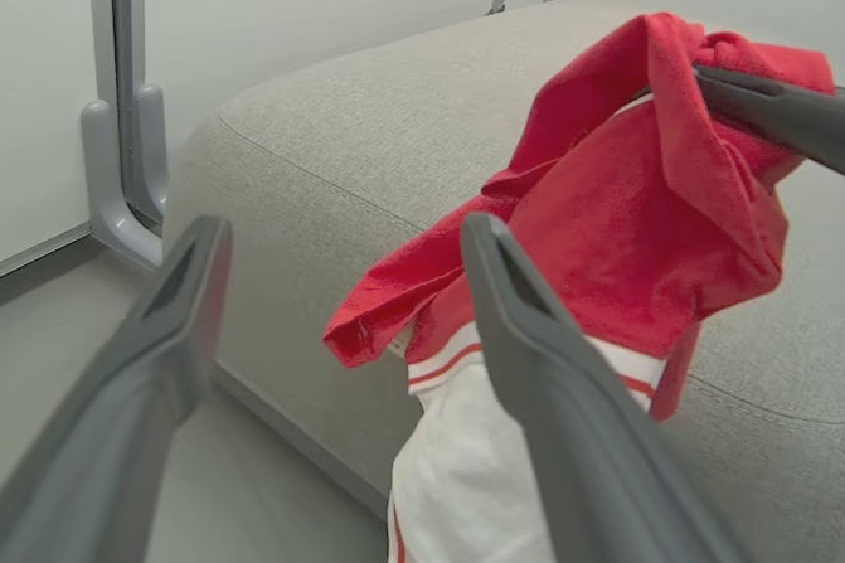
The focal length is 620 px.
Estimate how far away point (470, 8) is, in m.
1.481
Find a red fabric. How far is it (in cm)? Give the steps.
Pixel: (634, 199)
Endpoints: (516, 146), (700, 320)
Apparent size = sqrt((700 - 516)^2 + (320 - 146)^2) = 253 px
Actual size: about 8.5 cm
Depth = focal length * actual size / apparent size = 620 * 8.5 / 253 = 20.8 cm
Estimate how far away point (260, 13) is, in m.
0.898
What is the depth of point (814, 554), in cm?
31.5
